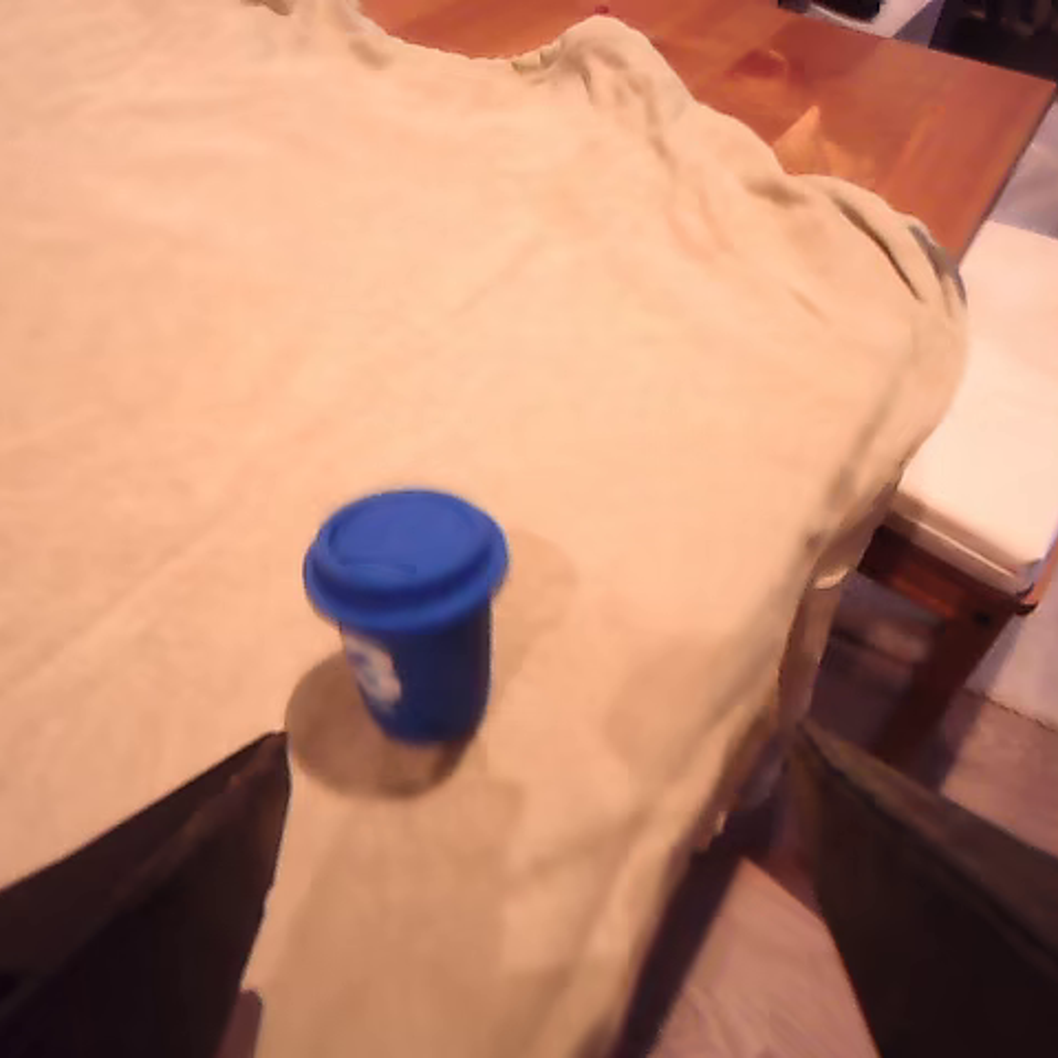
Which is further off, the capsule or the cushioned seat?
[A] the cushioned seat
[B] the capsule
Answer: [A]
How far does the capsule extend at its longest?
[A] 2.7 cm
[B] 1.6 cm
[C] 1.0 cm
[D] 4.5 cm
Answer: [D]
Tell me if the capsule would slide into a 1 cm opening without touching the sides.
[A] Yes
[B] No
Answer: [B]
